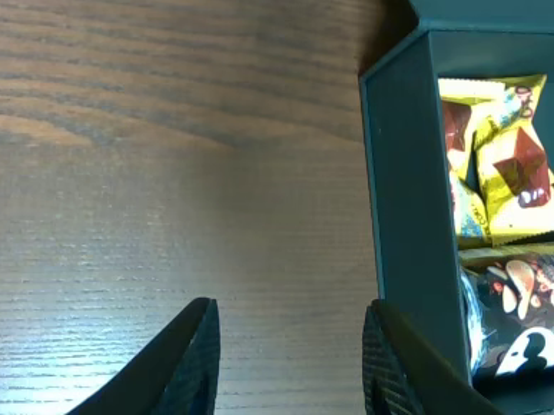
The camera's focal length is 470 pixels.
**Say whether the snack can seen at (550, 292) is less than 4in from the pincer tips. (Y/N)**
N

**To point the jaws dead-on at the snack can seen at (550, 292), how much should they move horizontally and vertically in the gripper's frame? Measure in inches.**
Aligning the claw with the snack can seen at (550, 292) in the end effector's frame takes 5.0in right and 3.4in down.

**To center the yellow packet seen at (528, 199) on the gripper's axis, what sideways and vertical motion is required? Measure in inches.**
To line the gripper up with the yellow packet seen at (528, 199) in its own frame, it should move 5.4in right and 2.5in down.

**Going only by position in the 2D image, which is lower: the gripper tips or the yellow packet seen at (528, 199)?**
The gripper tips are lower in the 2D image.

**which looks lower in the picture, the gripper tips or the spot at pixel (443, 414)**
In the picture, the spot at pixel (443, 414) appears lower than the gripper tips.

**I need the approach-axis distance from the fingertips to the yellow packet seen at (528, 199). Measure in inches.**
About 6.1in along the axis.

